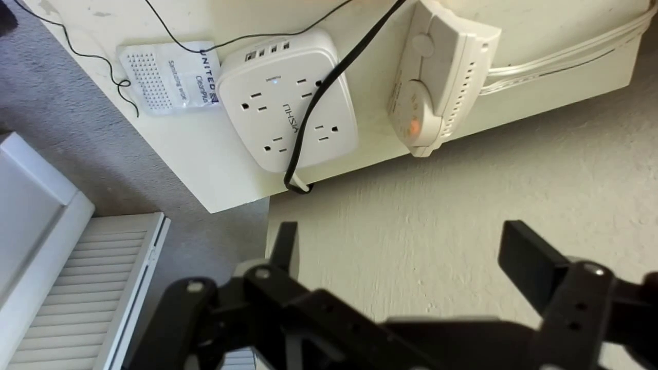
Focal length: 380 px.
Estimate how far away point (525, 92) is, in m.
0.366
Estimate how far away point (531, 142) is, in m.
0.420
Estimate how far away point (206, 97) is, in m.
0.337
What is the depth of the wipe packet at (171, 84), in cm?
34.2
